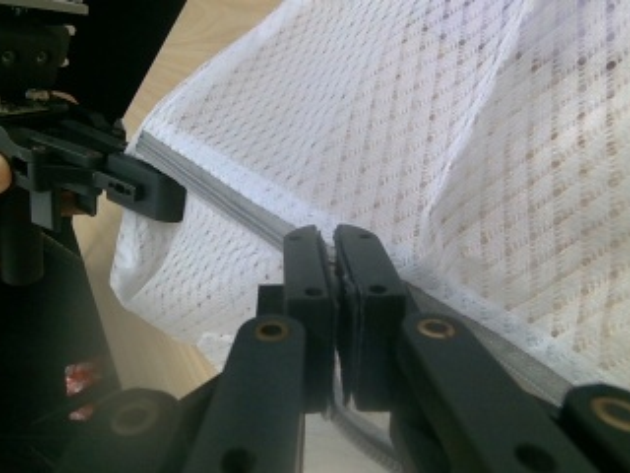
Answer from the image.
Q1. I need to know if the zipper seen at 207,188 is closer than 3.3 in to the camera. Yes or no?
A1. No.

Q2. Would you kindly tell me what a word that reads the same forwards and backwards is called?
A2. A palindrome

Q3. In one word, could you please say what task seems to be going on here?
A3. Zipping

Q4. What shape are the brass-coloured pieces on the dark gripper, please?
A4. Round rings

Q5. From the camera, how far is the surface at 481,282?
A5. The distance from the camera to the surface at 481,282 comes out to 4.7 in.

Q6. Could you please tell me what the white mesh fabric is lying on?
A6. A light wooden surface

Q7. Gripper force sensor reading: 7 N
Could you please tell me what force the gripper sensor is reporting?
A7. The gripper sensor is reporting a force of 7 N.

